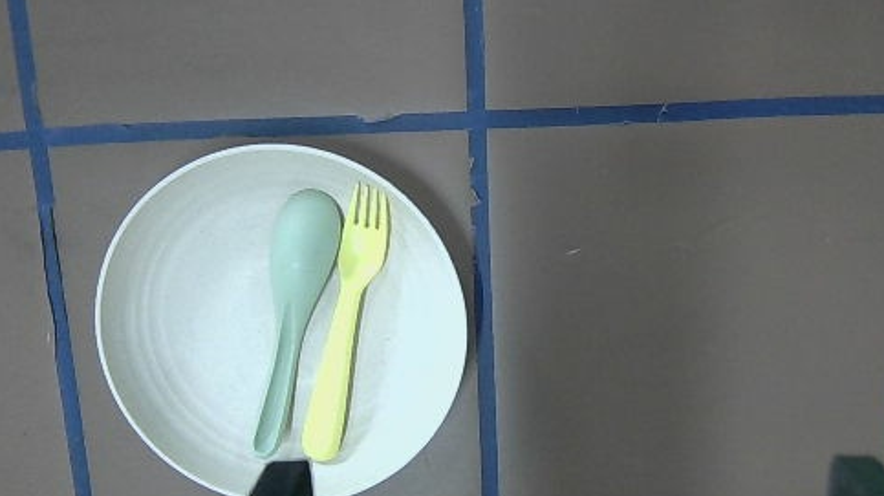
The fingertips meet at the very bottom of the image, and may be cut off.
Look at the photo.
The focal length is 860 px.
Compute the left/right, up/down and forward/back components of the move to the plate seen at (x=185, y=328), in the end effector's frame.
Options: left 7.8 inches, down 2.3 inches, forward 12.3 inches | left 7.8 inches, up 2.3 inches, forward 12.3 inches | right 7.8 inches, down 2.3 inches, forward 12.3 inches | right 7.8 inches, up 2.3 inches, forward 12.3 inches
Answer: left 7.8 inches, down 2.3 inches, forward 12.3 inches
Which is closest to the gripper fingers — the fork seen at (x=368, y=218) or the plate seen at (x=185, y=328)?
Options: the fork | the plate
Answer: the fork
